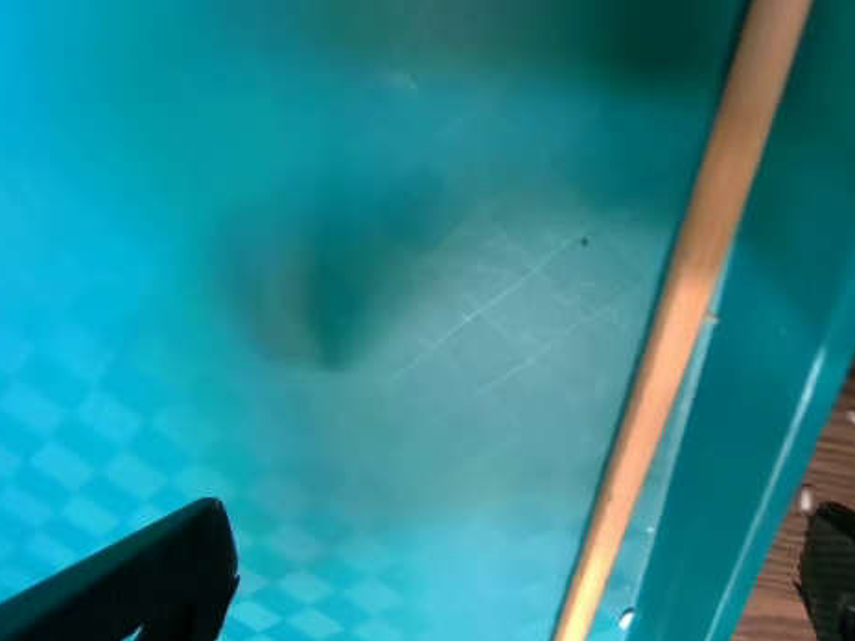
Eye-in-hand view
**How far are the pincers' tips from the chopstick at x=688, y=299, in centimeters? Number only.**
4.6

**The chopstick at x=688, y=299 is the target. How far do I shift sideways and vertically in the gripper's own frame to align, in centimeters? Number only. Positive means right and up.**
(2.8, 3.4)

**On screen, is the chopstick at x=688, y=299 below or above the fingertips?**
above

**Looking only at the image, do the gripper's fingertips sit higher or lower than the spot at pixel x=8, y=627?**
higher

